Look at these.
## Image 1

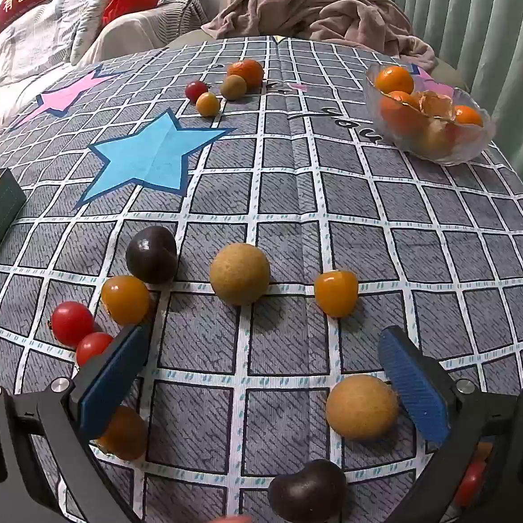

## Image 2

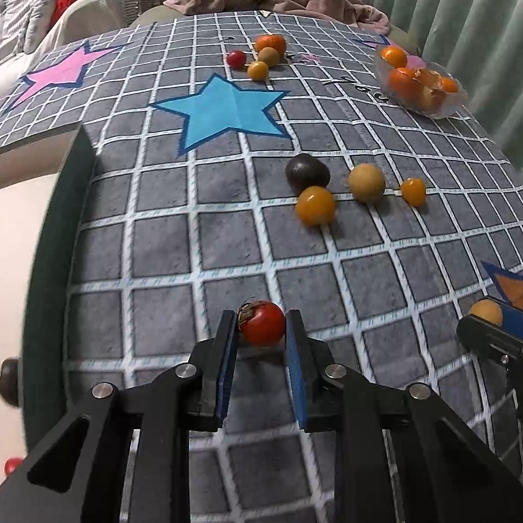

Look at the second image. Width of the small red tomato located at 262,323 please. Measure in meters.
0.020 metres.

